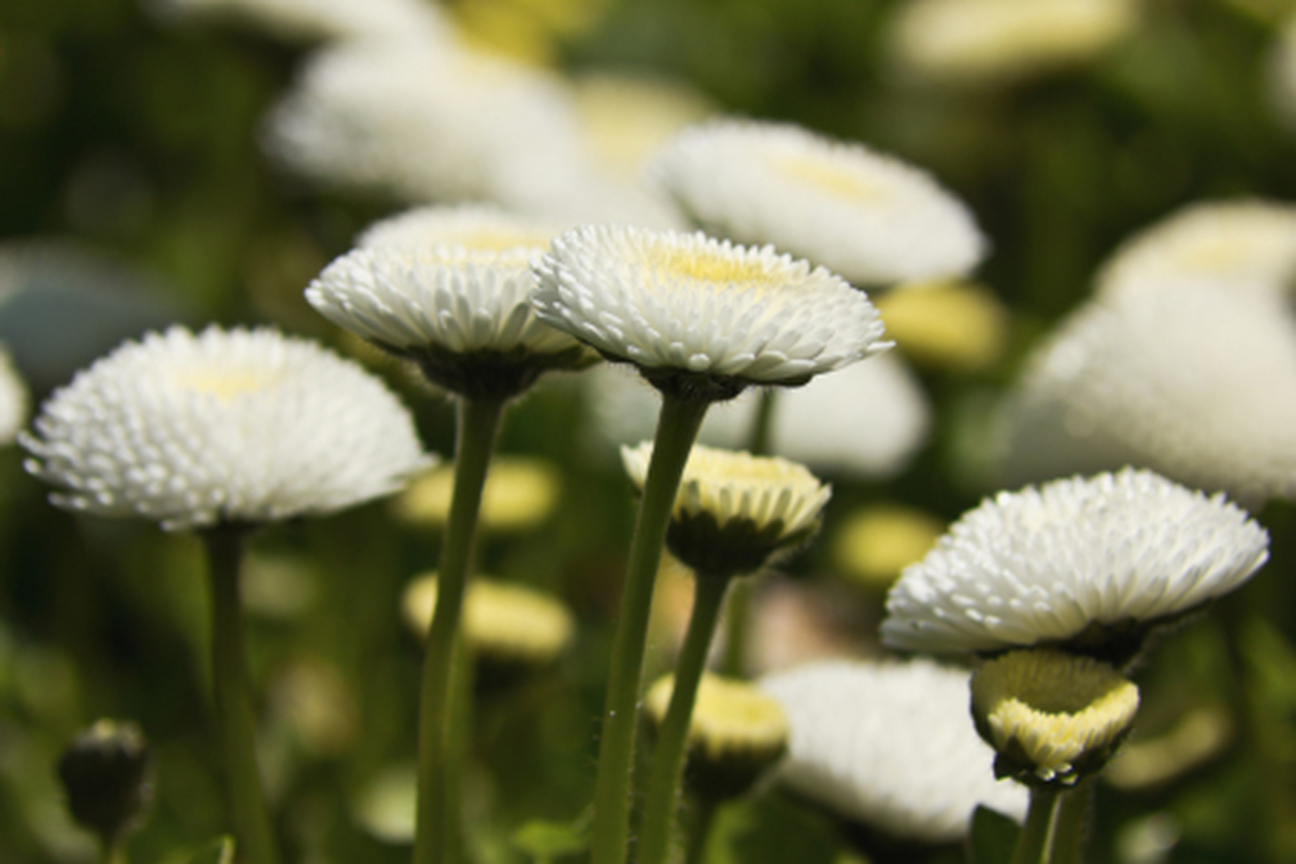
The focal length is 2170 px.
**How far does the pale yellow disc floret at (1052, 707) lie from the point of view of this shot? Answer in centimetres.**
about 21.4 cm

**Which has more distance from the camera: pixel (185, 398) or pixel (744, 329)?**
pixel (185, 398)

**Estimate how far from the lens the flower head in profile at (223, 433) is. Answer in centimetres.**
about 24.2 cm

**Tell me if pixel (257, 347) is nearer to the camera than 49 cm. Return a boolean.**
true

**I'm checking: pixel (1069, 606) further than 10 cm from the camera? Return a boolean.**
true

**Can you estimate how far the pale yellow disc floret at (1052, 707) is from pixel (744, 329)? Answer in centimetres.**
about 4.9 cm

